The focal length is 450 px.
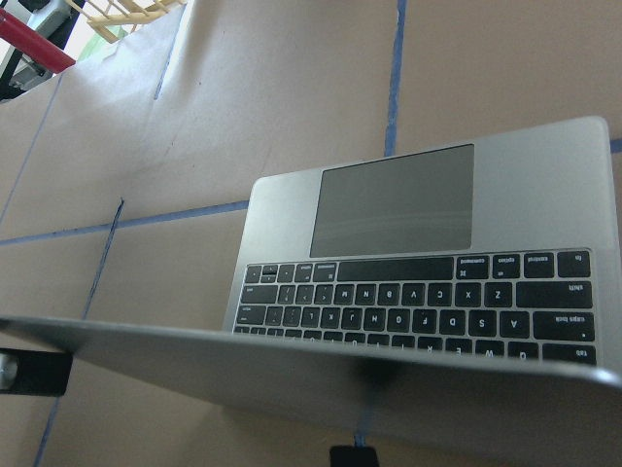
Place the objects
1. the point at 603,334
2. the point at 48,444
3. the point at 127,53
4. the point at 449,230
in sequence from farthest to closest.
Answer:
the point at 127,53 > the point at 48,444 > the point at 449,230 > the point at 603,334

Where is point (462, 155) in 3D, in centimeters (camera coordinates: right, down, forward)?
(11.4, -5.8, 34.2)

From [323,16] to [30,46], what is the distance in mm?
929

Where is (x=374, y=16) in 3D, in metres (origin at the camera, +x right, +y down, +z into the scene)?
(0.066, -0.228, 0.475)

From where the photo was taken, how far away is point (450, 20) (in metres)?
0.413

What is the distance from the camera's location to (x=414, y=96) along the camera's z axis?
402 mm

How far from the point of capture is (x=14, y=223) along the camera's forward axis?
812 mm

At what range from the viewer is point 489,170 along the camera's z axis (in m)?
0.325

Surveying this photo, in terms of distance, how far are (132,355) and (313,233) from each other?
0.706 feet

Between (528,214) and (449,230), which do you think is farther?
(449,230)

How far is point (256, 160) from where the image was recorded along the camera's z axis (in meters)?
0.494

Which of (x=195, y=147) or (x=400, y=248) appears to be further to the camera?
(x=195, y=147)

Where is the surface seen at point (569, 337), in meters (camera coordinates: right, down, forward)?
(0.147, 0.060, 0.257)

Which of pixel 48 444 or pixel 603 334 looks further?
pixel 48 444

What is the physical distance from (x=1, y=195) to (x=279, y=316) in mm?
815

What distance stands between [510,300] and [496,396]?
0.182m

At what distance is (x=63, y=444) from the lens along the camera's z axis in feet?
1.612

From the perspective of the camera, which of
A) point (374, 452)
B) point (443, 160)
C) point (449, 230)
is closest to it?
point (374, 452)

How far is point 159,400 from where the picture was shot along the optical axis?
1.425 feet

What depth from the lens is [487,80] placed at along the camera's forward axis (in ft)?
1.201

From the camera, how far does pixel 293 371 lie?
15.0 cm

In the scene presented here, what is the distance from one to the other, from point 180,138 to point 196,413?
0.358 meters

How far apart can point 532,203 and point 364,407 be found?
0.191 metres
